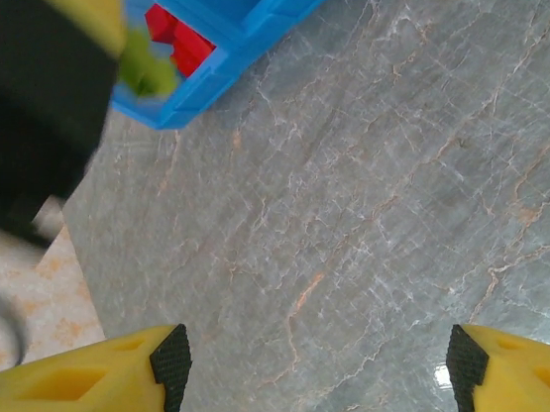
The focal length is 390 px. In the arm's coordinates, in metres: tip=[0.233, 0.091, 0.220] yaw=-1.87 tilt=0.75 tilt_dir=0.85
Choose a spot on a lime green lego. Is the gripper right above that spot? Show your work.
Lime green lego: at (150, 75)
Going straight down, the gripper lands at: (525, 208)
Offset right in the picture ≈ -0.124 m
Offset up in the picture ≈ 0.076 m
Picture right, in the arm's axes = (cos(yaw), sin(yaw)) = (cos(-1.87), sin(-1.87)) = (-0.295, -0.956)
Picture up, in the arm's axes = (-sin(yaw), cos(yaw)) = (0.956, -0.295)
Move = offset right × picture right + offset up × picture up = -0.124 × (-0.295, -0.956) + 0.076 × (0.956, -0.295) = (0.109, 0.096) m
Goal = tip + move = (0.233, 0.091) + (0.109, 0.096) = (0.342, 0.187) m
Length of the move = √(0.109² + 0.096²) = 0.145 m
Lined up (within 0.02 m)? 0.145 ≥ 0.02, so no
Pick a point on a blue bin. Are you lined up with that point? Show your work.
Blue bin: at (238, 3)
Going straight down, the gripper lands at: (525, 208)
Offset right in the picture ≈ -0.210 m
Offset up in the picture ≈ 0.152 m
Picture right, in the arm's axes = (cos(yaw), sin(yaw)) = (cos(-1.87), sin(-1.87)) = (-0.295, -0.956)
Picture up, in the arm's axes = (-sin(yaw), cos(yaw)) = (0.956, -0.295)
Move = offset right × picture right + offset up × picture up = -0.210 × (-0.295, -0.956) + 0.152 × (0.956, -0.295) = (0.207, 0.156) m
Goal = tip + move = (0.233, 0.091) + (0.207, 0.156) = (0.440, 0.247) m
Length of the move = √(0.207² + 0.156²) = 0.259 m
Lined up (within 0.02 m)? 0.259 ≥ 0.02, so no
